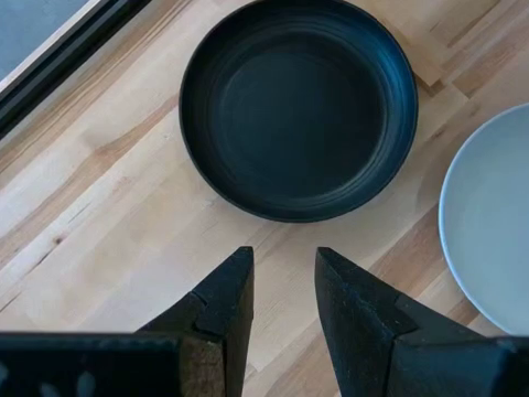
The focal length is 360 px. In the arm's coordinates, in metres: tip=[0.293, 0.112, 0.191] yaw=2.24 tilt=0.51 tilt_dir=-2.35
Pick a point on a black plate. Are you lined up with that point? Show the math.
Black plate: pixel (299, 97)
Spot straight below the gripper: (284, 259)
Error right in the picture ≈ 0.015 m
Error up in the picture ≈ 0.141 m
Picture right, in the arm's axes = (cos(yaw), sin(yaw)) = (cos(2.24), sin(2.24)) = (-0.620, 0.784)
Picture up, in the arm's axes = (-sin(yaw), cos(yaw)) = (-0.784, -0.620)
Move = error right * picture right + error up * picture up = 0.015 * (-0.620, 0.784) + 0.141 * (-0.784, -0.620) = (-0.120, -0.076) m
New position = tip + move = (0.293, 0.112) + (-0.120, -0.076) = (0.173, 0.036) m
Distance to move = sqrt((-0.120)^2 + (-0.076)^2) = 0.142 m
Lined up (within 0.02 m)? 0.142 >= 0.02, so no
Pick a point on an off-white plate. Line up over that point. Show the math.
Off-white plate: pixel (524, 188)
Spot straight below the gripper: (284, 259)
Error right in the picture ≈ 0.203 m
Error up in the picture ≈ 0.059 m
Picture right, in the arm's axes = (cos(yaw), sin(yaw)) = (cos(2.24), sin(2.24)) = (-0.620, 0.784)
Picture up, in the arm's axes = (-sin(yaw), cos(yaw)) = (-0.784, -0.620)
Move = error right * picture right + error up * picture up = 0.203 * (-0.620, 0.784) + 0.059 * (-0.784, -0.620) = (-0.172, 0.123) m
New position = tip + move = (0.293, 0.112) + (-0.172, 0.123) = (0.121, 0.235) m
Distance to move = sqrt((-0.172)^2 + 0.123^2) = 0.211 m
Lined up before the move (within 0.02 m)? 0.211 >= 0.02, so no
